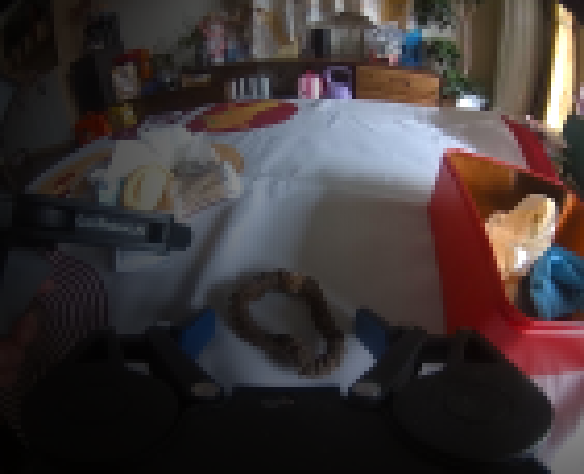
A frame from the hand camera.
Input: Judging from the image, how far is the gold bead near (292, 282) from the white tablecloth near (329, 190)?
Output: 12.8 centimeters
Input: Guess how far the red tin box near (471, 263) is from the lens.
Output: 13.2 centimeters
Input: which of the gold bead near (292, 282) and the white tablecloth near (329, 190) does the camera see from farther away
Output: the white tablecloth
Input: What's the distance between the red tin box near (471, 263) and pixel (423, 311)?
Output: 5.0 centimeters
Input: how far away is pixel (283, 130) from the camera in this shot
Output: 40.1 centimeters
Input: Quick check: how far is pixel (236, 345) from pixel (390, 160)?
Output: 29.0 centimeters
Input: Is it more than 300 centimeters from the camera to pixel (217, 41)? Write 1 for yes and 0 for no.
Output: 0
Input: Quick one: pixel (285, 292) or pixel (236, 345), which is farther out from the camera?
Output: pixel (285, 292)
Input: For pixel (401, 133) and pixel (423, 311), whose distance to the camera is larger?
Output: pixel (401, 133)
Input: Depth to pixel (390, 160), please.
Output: 32.0 centimeters
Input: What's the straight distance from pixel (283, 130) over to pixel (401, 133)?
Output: 19.2 centimeters
